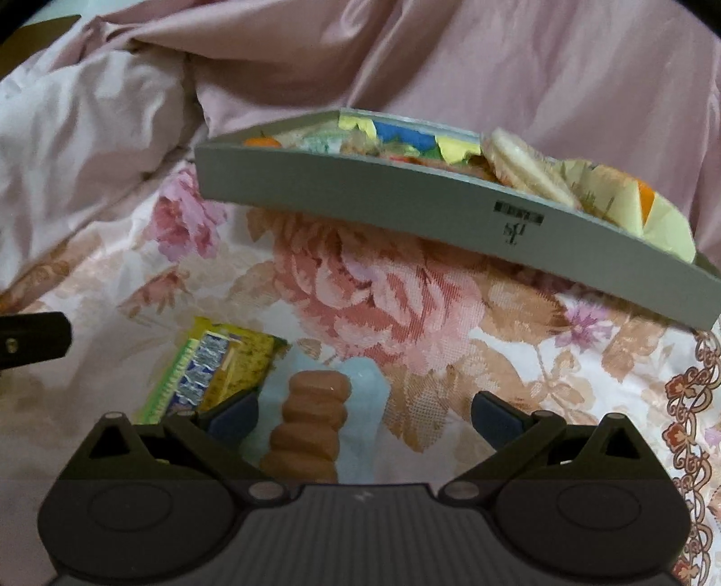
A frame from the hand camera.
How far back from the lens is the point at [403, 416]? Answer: about 0.162 m
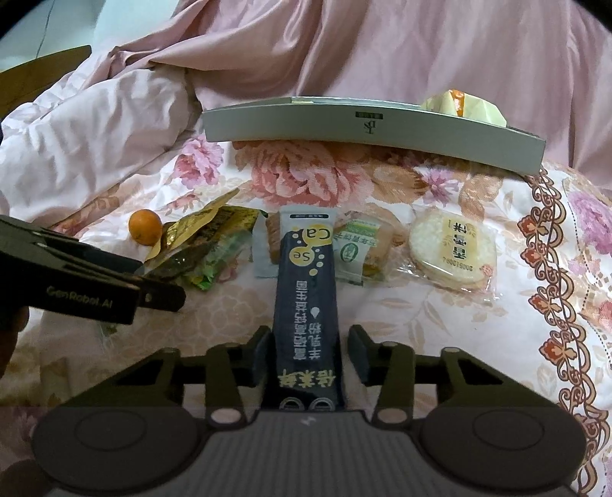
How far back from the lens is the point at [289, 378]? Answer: about 0.115 m
